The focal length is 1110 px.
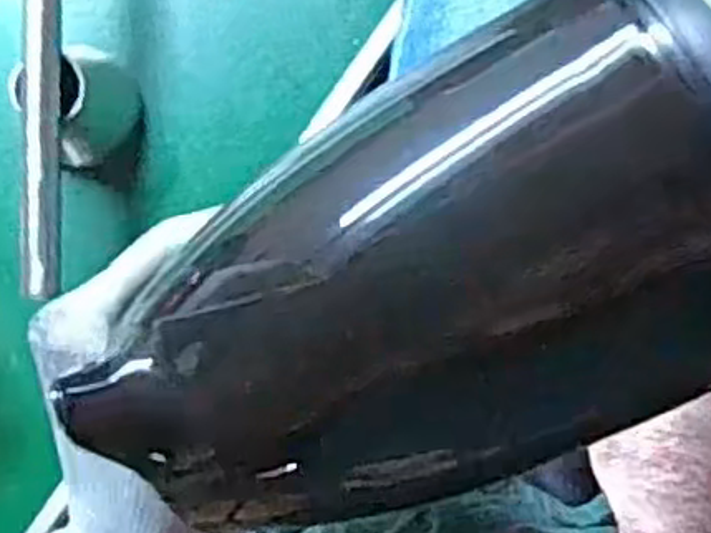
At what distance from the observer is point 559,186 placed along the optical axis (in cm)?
34.2

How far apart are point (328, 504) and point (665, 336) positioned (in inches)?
4.61

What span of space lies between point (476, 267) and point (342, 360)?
51 millimetres

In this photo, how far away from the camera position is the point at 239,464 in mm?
347

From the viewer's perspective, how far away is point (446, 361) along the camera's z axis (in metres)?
0.354

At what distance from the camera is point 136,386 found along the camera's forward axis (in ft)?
1.087

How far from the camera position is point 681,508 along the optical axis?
484 mm

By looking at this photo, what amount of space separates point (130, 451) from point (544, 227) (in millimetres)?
143

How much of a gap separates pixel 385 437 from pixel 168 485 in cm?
6.9

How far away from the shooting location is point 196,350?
338mm

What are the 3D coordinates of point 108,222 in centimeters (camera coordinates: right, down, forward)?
(-12.4, -2.2, 56.0)

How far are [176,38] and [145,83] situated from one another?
0.030 metres

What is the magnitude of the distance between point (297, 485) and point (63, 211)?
0.794ft

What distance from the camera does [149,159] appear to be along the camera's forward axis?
1.907ft

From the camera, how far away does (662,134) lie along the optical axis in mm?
332

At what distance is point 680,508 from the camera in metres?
0.486

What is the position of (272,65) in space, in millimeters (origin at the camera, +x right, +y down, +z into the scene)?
(-44, -107, 589)

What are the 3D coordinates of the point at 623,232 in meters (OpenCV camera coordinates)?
(0.082, -0.011, 0.339)
